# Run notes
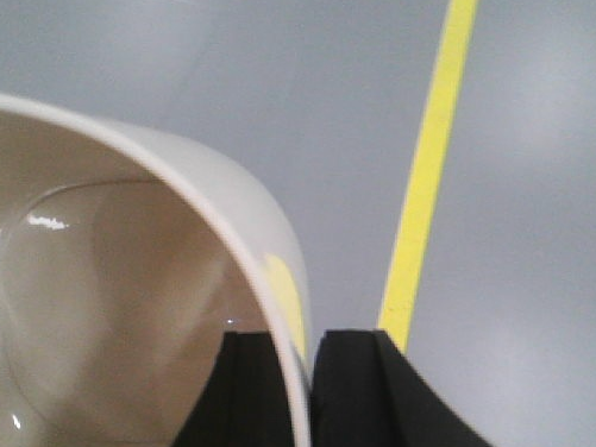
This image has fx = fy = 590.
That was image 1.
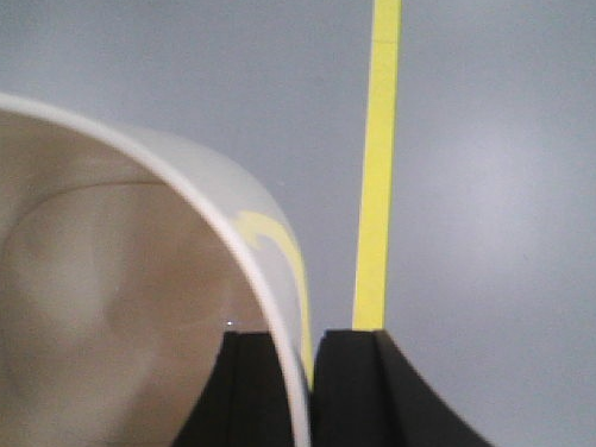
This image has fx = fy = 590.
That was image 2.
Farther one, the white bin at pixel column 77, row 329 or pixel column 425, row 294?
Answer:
pixel column 425, row 294
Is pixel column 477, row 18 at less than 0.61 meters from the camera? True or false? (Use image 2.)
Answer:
false
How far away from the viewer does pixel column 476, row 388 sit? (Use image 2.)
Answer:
1.013 meters
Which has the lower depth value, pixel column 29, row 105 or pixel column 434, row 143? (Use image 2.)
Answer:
pixel column 29, row 105
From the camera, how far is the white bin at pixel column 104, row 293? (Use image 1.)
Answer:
0.189 meters
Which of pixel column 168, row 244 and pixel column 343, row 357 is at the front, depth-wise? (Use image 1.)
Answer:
pixel column 343, row 357
